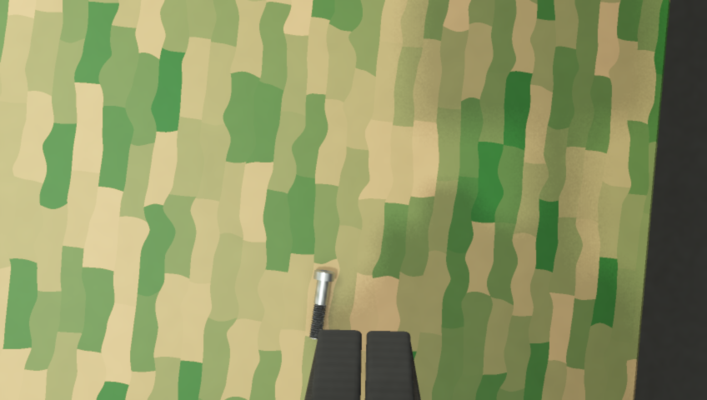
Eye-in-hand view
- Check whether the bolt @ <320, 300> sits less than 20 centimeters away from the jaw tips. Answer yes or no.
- Yes.
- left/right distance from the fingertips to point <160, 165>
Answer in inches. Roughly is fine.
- Should be 3 inches to the left.
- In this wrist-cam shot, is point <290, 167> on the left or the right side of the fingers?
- I'm going with left.
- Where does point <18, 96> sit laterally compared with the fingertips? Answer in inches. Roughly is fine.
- Probably 5 inches to the left.
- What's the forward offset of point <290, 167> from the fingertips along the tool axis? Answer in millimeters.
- I'd say 142 millimeters.
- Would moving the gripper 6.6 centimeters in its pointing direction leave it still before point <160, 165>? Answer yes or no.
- Yes.
